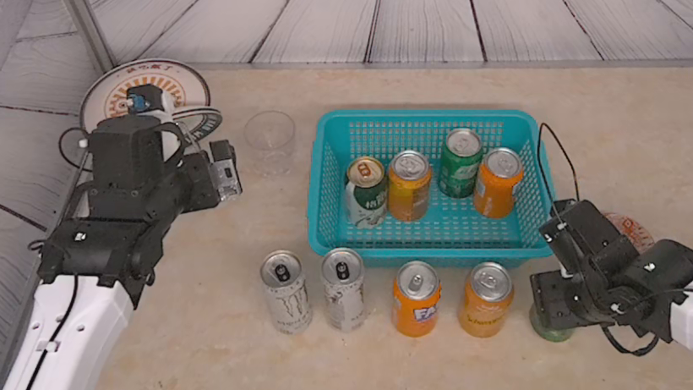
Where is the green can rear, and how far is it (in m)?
(461, 160), 0.964 m
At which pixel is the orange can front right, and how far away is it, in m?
(487, 295), 0.822 m
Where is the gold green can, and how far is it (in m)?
(366, 213), 0.962 m
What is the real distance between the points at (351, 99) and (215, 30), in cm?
29.0
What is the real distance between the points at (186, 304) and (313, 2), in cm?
55.5
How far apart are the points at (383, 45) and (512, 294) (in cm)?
57.0
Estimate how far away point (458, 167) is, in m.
0.968
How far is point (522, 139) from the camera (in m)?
1.020
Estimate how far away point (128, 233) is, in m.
0.533
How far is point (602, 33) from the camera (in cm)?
121.9
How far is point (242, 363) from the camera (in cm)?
87.2
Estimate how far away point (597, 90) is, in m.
1.198
